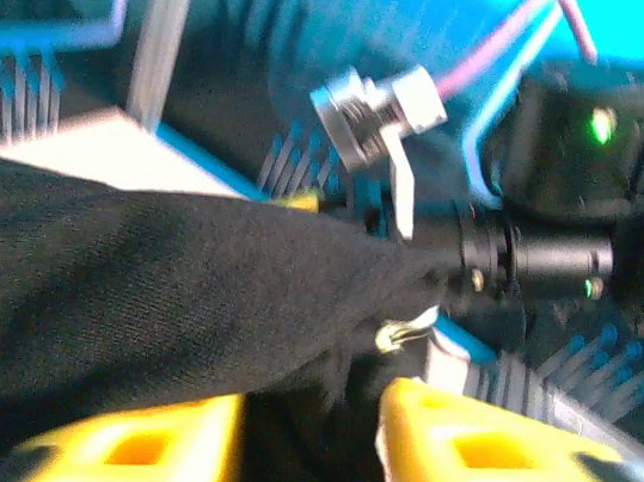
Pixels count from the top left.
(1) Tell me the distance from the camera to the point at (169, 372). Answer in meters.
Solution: I'd estimate 0.07 m.
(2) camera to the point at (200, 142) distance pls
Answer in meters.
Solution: The depth is 0.81 m.
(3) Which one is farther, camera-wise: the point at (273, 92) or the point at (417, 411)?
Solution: The point at (273, 92) is more distant.
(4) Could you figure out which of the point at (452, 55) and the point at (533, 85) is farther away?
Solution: The point at (452, 55) is deeper.
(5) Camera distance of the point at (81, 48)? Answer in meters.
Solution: Approximately 0.64 m.
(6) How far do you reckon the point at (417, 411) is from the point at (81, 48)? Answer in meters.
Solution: Close to 0.73 m.
